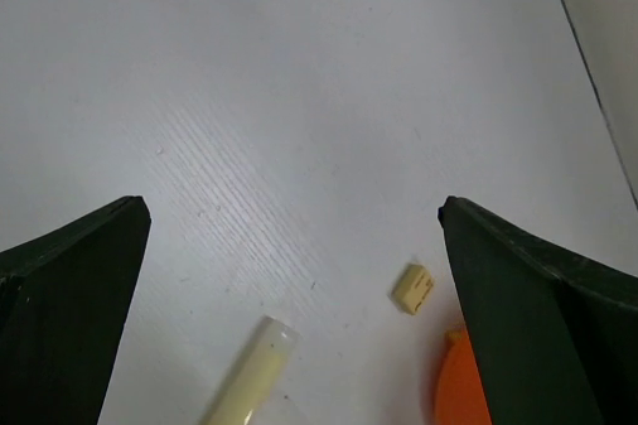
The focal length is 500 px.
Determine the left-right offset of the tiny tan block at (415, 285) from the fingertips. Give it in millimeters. 84 mm to the right.
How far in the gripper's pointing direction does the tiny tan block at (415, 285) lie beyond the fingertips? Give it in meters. Roughly 0.075 m.
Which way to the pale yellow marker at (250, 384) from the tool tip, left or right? Left.
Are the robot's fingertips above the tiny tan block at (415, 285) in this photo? Yes.
